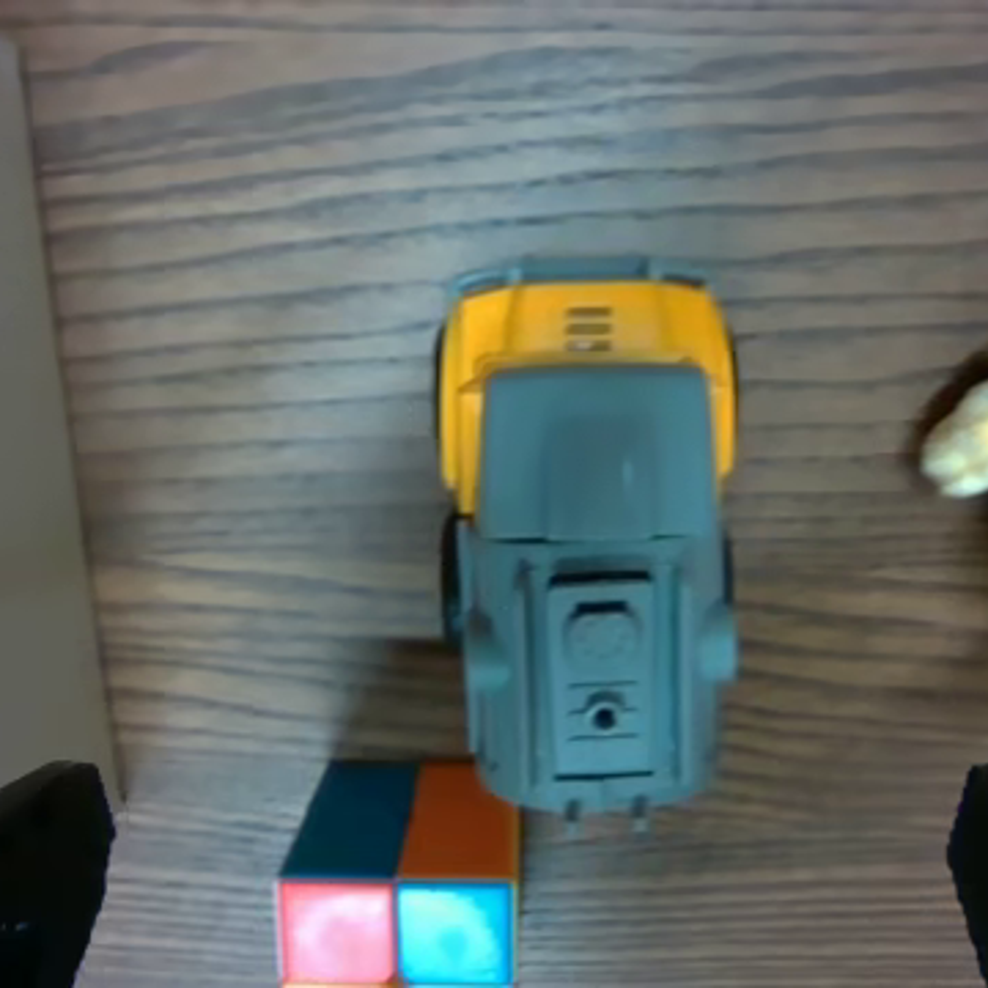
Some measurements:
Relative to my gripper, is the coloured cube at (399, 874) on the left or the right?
I'd say left.
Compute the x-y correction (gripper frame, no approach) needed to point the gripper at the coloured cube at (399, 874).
You'd move 2.5 centimeters to the left and 7.8 centimeters down.
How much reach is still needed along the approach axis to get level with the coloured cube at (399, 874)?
That'd be 6.3 centimeters.
